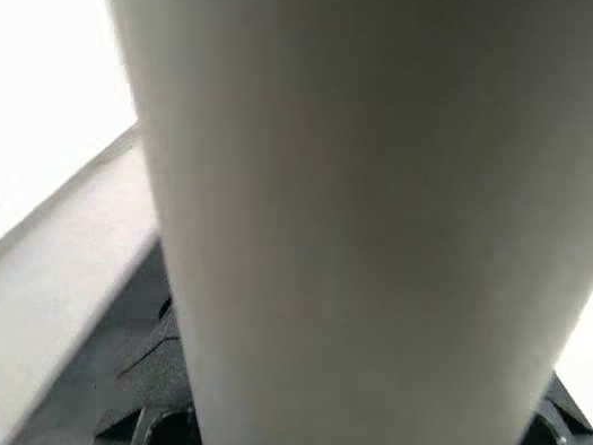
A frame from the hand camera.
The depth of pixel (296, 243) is 1.7 in.
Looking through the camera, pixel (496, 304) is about 1.9 in away.
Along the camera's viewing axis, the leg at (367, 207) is 1.6 in out.
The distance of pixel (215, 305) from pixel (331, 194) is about 0.8 in.
